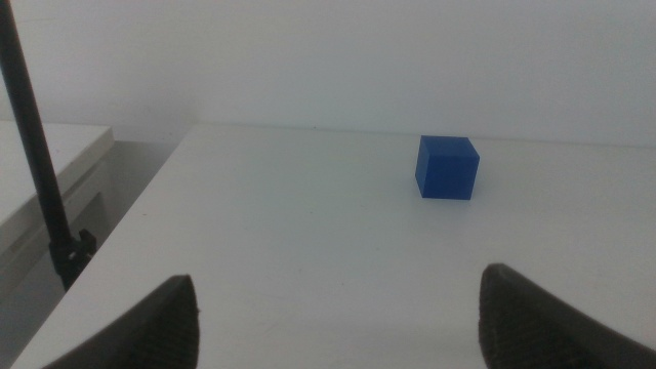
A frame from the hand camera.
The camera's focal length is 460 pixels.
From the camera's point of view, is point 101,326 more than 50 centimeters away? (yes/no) no
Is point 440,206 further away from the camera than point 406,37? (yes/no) no
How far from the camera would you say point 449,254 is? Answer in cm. 40.8
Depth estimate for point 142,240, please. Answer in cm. 41.7
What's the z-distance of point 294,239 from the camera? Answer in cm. 42.2
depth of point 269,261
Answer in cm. 39.3
